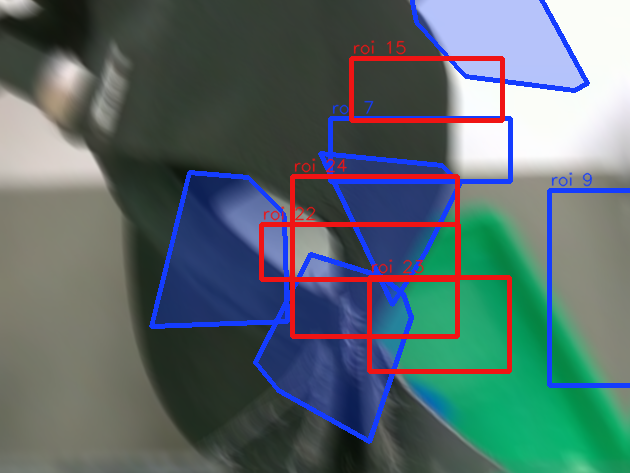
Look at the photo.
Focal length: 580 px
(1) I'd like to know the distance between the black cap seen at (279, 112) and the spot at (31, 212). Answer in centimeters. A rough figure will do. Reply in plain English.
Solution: Around 64 centimeters, point to point.
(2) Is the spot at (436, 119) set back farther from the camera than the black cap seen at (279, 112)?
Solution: Yes
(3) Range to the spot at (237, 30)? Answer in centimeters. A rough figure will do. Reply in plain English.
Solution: Close to 14 centimeters.
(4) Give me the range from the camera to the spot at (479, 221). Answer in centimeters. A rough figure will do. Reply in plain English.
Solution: It's 60 centimeters away.
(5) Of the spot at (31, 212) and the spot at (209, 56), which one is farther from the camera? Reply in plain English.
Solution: The spot at (31, 212), it's more distant.
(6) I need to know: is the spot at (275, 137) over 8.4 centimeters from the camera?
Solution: Yes
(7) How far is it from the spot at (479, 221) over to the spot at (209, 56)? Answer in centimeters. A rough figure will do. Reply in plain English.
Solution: Roughly 50 centimeters.
